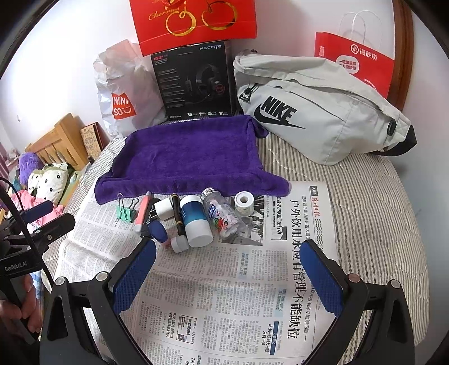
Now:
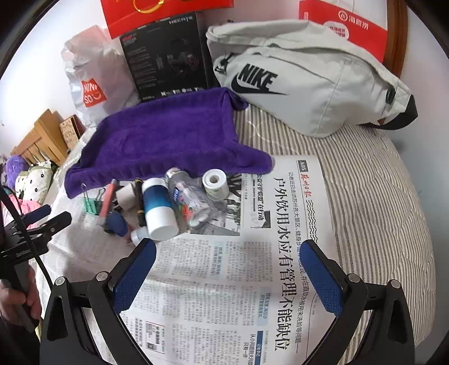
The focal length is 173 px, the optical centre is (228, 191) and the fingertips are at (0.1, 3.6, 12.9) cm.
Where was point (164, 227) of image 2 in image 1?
[201, 236]
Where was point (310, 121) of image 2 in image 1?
[321, 152]
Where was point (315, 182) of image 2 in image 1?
[323, 205]
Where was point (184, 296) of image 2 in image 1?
[217, 292]
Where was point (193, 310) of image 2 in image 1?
[223, 304]
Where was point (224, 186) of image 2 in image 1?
[251, 206]
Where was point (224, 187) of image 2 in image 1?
[251, 207]
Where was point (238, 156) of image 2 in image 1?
[262, 181]
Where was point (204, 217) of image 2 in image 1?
[234, 230]
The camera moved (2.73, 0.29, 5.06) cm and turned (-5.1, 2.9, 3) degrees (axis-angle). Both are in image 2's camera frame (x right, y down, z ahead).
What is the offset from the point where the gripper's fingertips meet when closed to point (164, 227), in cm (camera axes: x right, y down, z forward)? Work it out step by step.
Match in image 1: (201, 236)
Lens distortion: too large to triangulate
Depth ≈ 17.5 cm
Right of the camera ≈ -6.9 cm
Down from the camera ≈ 3.9 cm
From the fingertips = (right, down, depth) - fingertips = (-6.9, 3.9, 17.5) - (0.1, 3.6, 12.9) = (-7.0, 0.3, 4.6) cm
Between the fingers? no
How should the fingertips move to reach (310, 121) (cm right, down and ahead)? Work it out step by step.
Match in image 1: (321, 152)
Lens distortion: too large to triangulate
Depth ≈ 24.8 cm
Right of the camera ≈ 13.7 cm
Down from the camera ≈ -11.6 cm
From the fingertips = (right, down, depth) - fingertips = (13.7, -11.6, 24.8) - (0.1, 3.6, 12.9) = (13.6, -15.2, 11.9) cm
Between the fingers? no
